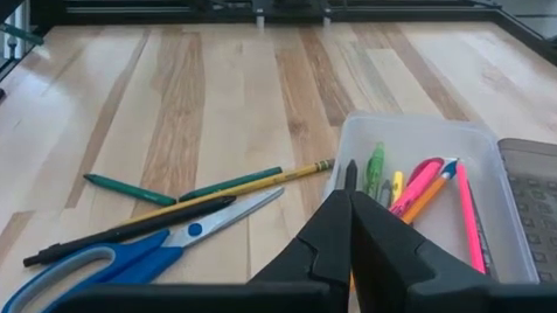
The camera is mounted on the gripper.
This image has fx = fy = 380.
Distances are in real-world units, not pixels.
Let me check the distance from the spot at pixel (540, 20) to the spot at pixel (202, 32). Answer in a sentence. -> Between the spot at pixel (540, 20) and the spot at pixel (202, 32), the distance is 352.1 cm.
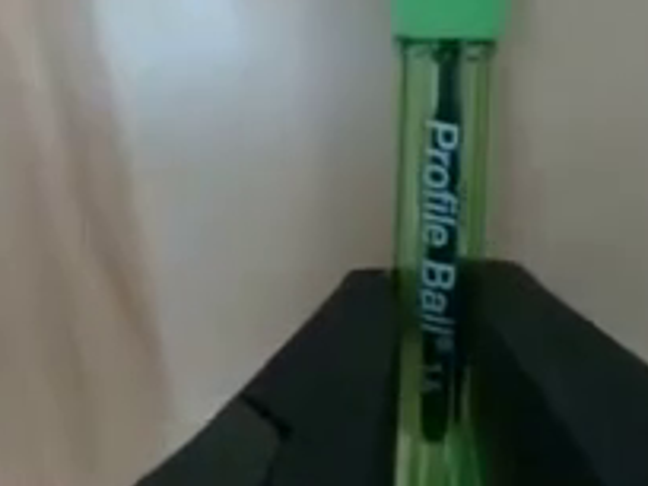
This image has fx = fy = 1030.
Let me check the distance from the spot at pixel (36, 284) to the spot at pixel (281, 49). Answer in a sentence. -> Between the spot at pixel (36, 284) and the spot at pixel (281, 49), the distance is 4.0 cm.
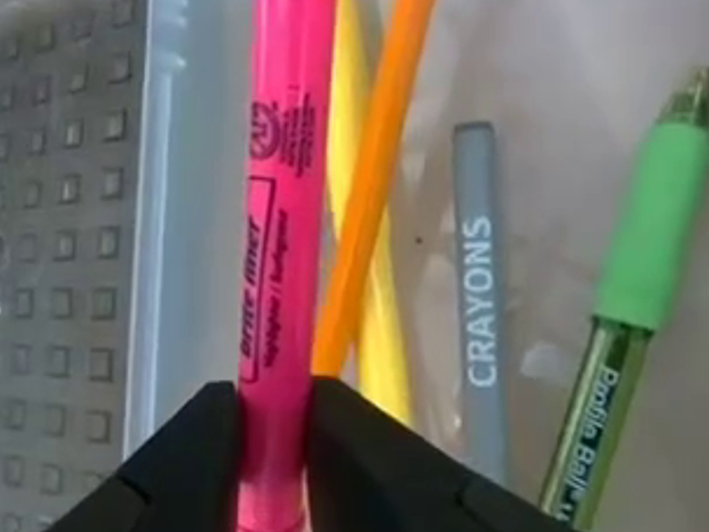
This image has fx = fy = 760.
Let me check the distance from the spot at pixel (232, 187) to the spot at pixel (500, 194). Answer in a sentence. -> Between the spot at pixel (232, 187) and the spot at pixel (500, 194), the distance is 5.9 cm.
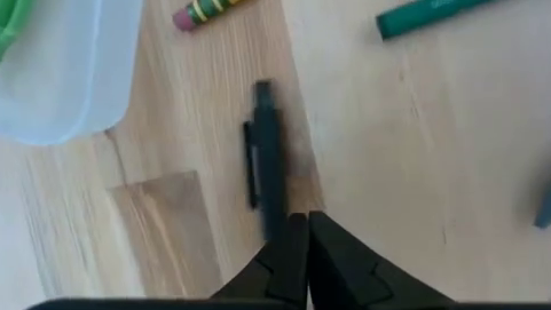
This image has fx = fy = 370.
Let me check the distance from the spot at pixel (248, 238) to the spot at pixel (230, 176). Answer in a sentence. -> Between the spot at pixel (248, 238) and the spot at pixel (230, 176), the distance is 2.3 cm.
